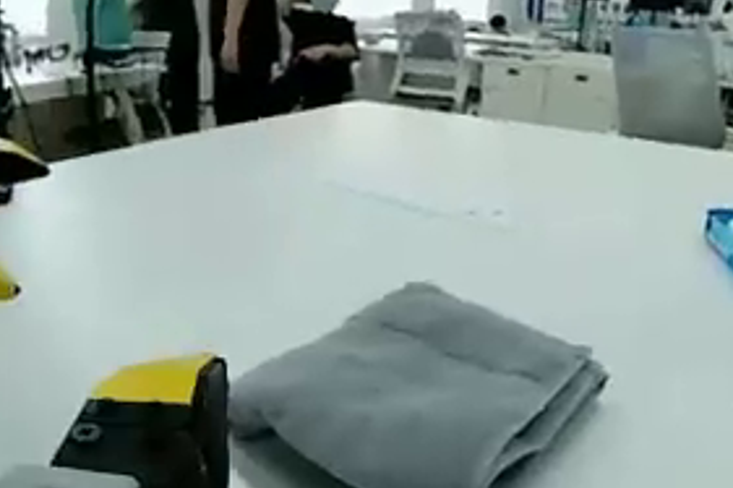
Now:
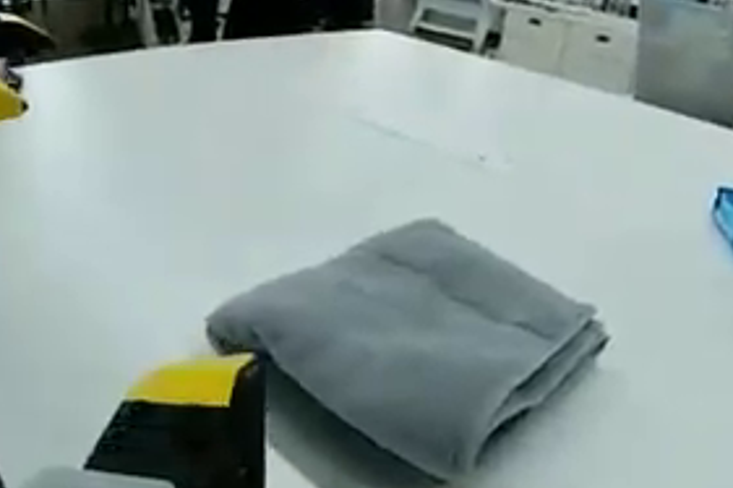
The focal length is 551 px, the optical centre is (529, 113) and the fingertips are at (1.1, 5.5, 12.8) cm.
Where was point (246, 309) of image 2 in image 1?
[249, 390]
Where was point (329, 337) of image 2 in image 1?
[331, 408]
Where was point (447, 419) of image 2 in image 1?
[449, 473]
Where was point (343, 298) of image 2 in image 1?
[341, 369]
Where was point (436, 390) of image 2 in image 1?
[436, 446]
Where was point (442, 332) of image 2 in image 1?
[439, 390]
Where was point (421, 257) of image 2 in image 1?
[414, 320]
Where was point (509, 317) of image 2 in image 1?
[505, 366]
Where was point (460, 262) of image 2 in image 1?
[453, 321]
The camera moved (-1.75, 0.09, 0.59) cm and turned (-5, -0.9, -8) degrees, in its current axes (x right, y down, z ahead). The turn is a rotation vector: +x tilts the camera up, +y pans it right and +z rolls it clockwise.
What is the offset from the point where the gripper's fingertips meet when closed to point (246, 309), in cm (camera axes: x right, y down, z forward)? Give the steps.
Same point in image 1: (249, 390)
Lens distortion: too large to triangulate
Depth by eye ≈ 26.6 cm
Right of the camera ≈ -15.9 cm
Down from the camera ≈ 11.0 cm
Offset = (right, down, depth) − fingertips = (-15.9, 11.0, 26.6) − (1.1, 5.5, 12.8) = (-17.0, 5.5, 13.8) cm
Is that point where the fingertips would close? no
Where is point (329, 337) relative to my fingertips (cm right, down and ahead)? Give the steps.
Same point in image 1: (331, 408)
Lens distortion: too large to triangulate
Depth by eye ≈ 25.0 cm
Right of the camera ≈ -10.1 cm
Down from the camera ≈ 11.4 cm
Offset = (right, down, depth) − fingertips = (-10.1, 11.4, 25.0) − (1.1, 5.5, 12.8) = (-11.2, 5.9, 12.2) cm
Is that point where the fingertips would close? no
